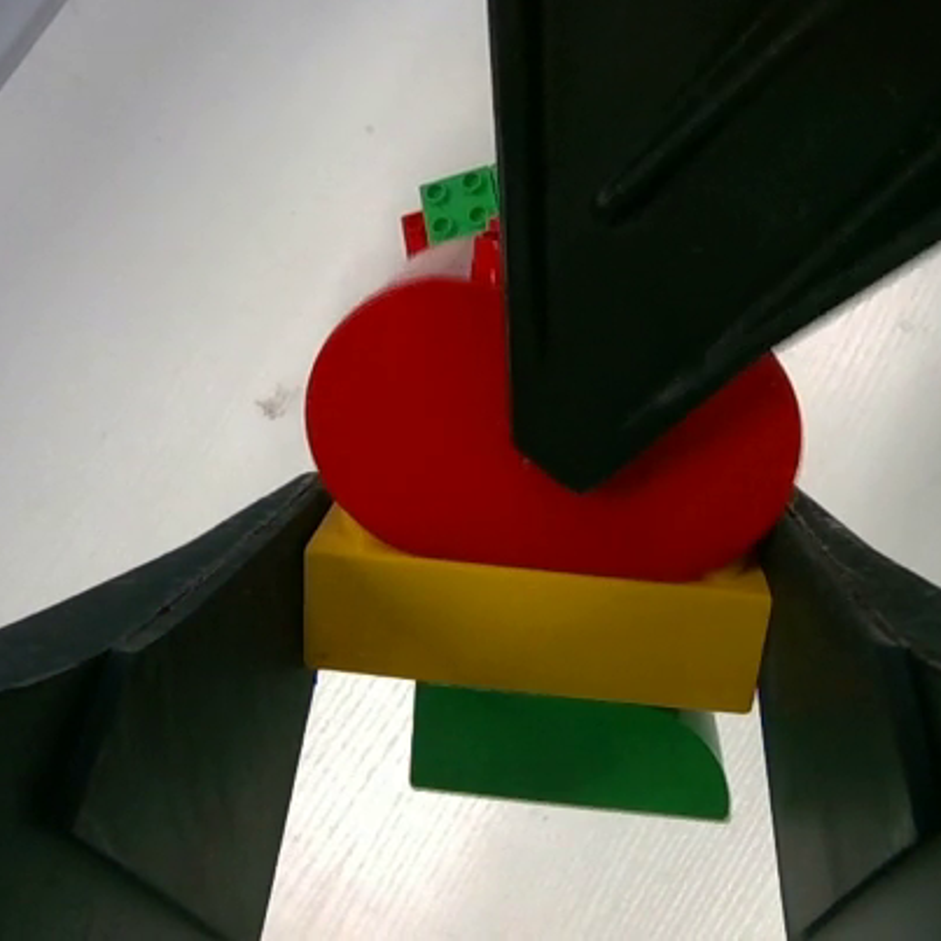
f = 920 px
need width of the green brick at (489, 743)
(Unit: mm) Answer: 15
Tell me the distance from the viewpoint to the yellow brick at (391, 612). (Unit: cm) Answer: 12.1
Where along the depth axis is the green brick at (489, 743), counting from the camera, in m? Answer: 0.129
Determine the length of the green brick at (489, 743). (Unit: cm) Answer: 4.4
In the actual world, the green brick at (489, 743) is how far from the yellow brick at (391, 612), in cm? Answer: 2.5
